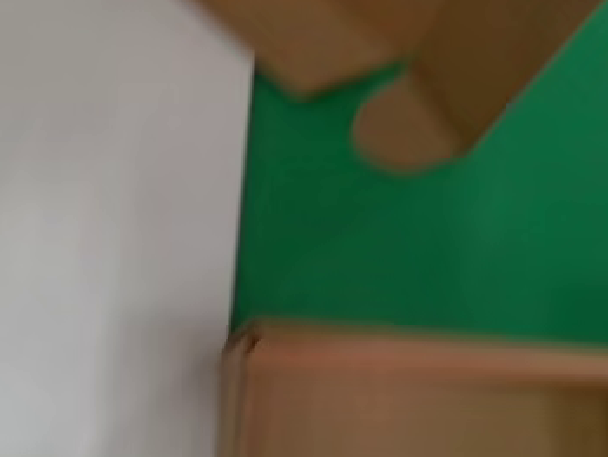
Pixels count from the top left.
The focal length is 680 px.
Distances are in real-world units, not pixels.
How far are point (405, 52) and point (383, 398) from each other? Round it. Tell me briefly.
As the crow flies, point (405, 52) to point (383, 398) is 0.15 m.
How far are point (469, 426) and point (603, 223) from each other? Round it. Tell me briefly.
As the crow flies, point (469, 426) to point (603, 223) is 0.12 m.
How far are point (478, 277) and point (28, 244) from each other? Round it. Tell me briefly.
As the crow flies, point (478, 277) to point (28, 244) is 0.19 m.
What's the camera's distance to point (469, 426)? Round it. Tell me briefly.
Judging by eye, point (469, 426) is 0.28 m from the camera.
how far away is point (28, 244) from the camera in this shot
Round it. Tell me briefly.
Point (28, 244) sits 0.26 m from the camera.
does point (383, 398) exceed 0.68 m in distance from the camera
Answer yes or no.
no
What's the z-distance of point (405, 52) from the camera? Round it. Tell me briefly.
The depth of point (405, 52) is 0.32 m.
